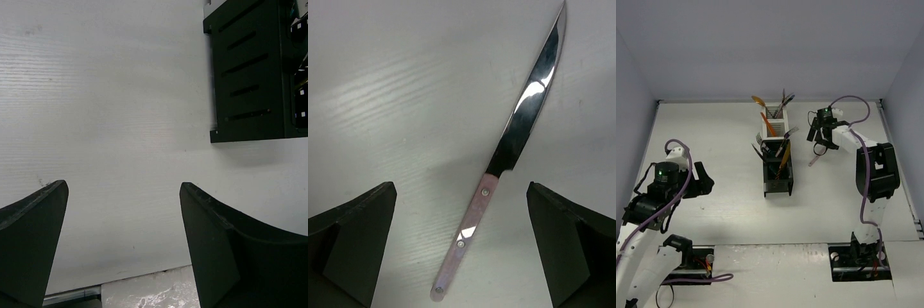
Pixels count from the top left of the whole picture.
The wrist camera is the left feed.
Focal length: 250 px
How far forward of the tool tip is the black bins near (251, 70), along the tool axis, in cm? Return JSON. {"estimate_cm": 18.5}
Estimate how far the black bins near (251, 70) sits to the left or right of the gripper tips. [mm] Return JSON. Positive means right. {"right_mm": 145}
